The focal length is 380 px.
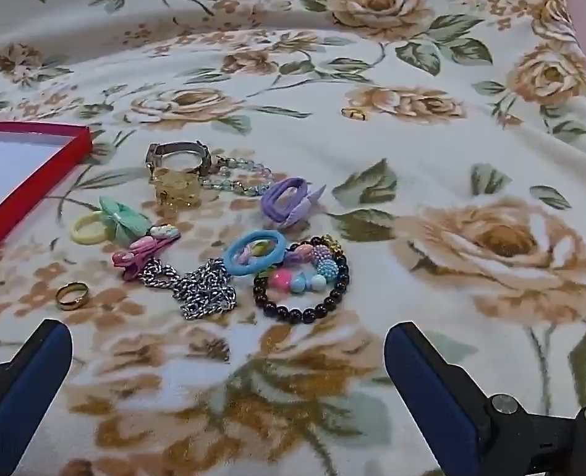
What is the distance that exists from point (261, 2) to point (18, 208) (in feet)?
1.937

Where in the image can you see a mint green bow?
(122, 219)

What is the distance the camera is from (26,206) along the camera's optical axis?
0.903 ft

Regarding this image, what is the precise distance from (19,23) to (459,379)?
2.715 feet

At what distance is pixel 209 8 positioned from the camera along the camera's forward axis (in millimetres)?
619

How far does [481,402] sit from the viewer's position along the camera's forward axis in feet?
0.251

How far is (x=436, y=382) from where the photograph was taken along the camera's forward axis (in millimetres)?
87

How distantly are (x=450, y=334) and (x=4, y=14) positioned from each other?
0.851 m

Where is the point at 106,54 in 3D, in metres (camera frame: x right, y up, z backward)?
(-0.341, 0.348, -0.593)

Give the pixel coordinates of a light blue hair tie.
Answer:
(254, 252)

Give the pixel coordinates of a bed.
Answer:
[433, 86]

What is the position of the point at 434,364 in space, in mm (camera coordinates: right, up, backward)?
(39, -34, -93)

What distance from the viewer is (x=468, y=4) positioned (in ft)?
1.689

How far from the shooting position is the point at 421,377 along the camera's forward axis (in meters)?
0.095

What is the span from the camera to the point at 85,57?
58.1cm

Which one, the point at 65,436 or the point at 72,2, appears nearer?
the point at 65,436

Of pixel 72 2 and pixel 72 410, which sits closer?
pixel 72 410

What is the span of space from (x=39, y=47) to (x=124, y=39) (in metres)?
0.172

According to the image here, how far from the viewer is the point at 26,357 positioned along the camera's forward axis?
0.078 meters
